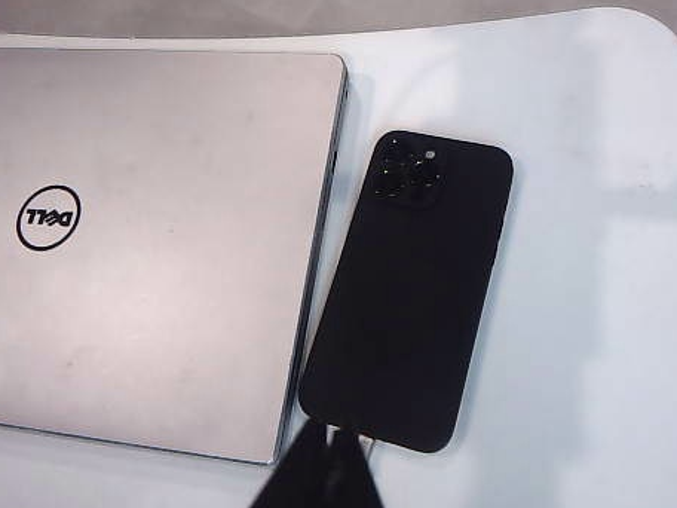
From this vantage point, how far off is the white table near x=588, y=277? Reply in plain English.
From where the picture was taken, the white table near x=588, y=277 is about 34.9 cm away.

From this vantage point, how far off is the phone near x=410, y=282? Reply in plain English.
From where the picture was taken, the phone near x=410, y=282 is about 34.6 cm away.

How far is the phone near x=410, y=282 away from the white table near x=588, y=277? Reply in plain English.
Measured point to point, the phone near x=410, y=282 and the white table near x=588, y=277 are 9.2 cm apart.

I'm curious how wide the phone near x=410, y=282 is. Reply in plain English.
The real width of the phone near x=410, y=282 is roughly 7.9 cm.

